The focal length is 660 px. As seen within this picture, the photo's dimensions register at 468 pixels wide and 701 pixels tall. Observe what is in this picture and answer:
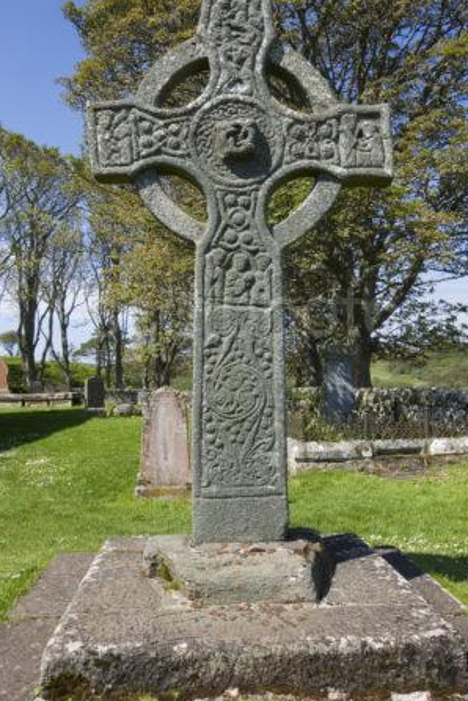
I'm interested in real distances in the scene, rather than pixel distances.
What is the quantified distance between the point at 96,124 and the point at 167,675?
2597 millimetres

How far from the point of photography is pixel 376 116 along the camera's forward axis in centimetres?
350

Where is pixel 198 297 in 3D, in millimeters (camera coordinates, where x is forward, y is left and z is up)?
(3270, 175, 267)

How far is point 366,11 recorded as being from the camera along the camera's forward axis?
1363 cm

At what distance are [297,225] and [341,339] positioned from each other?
37.8 ft

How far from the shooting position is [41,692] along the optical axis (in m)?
2.50

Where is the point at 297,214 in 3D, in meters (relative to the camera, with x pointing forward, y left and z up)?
(3.36, -0.33, 0.71)

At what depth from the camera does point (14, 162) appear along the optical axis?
28.8 meters

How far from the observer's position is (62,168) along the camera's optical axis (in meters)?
30.4

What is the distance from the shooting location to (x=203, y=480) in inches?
128

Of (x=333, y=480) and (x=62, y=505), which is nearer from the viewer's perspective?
(x=62, y=505)

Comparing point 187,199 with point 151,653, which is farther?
point 187,199

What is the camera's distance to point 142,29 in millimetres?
15208

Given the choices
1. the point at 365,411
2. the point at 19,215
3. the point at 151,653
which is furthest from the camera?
the point at 19,215

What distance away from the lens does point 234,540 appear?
3253 millimetres

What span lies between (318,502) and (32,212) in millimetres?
25858

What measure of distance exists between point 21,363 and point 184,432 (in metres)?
30.7

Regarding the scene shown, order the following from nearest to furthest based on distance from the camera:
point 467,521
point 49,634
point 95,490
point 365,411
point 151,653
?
1. point 151,653
2. point 49,634
3. point 467,521
4. point 95,490
5. point 365,411

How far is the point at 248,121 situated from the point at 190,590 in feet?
7.33

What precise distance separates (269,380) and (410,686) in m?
1.44

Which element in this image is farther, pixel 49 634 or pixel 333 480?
pixel 333 480

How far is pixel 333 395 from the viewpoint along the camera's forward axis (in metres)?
13.3

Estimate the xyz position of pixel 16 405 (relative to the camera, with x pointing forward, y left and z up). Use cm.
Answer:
(2559, 836, -209)
